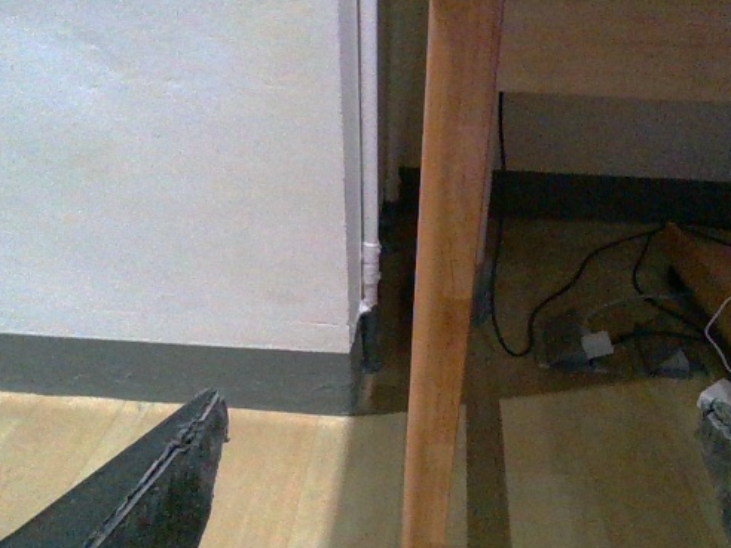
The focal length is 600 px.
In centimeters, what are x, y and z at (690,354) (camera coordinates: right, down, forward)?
(58.7, 14.5, 102.5)

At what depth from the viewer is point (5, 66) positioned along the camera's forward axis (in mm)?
658

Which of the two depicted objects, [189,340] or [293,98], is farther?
[189,340]

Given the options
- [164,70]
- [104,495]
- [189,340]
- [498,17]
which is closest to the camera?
[104,495]

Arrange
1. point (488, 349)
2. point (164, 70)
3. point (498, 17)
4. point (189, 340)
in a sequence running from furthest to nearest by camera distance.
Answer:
point (488, 349)
point (189, 340)
point (164, 70)
point (498, 17)

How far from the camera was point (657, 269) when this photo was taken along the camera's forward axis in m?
1.294

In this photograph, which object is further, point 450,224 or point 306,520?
point 306,520

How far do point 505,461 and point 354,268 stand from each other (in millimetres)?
346

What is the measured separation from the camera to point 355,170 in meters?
0.719

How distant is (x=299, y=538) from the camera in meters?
0.700

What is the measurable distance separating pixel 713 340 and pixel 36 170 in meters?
1.117

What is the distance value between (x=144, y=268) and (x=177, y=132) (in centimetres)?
18.5

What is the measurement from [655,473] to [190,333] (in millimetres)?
656

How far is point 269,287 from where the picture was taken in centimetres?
76.4

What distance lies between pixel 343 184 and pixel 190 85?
0.194 m

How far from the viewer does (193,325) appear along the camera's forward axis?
2.608ft

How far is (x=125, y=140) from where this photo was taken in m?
0.685

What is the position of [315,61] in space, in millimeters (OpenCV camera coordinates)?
(-51, -221, 630)

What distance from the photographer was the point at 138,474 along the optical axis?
0.078 metres

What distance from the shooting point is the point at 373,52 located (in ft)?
2.230

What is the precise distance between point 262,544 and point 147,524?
2.265 ft

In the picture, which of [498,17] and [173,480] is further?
[498,17]

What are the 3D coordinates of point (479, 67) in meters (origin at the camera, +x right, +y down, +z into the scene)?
(0.060, -0.108, 0.310)
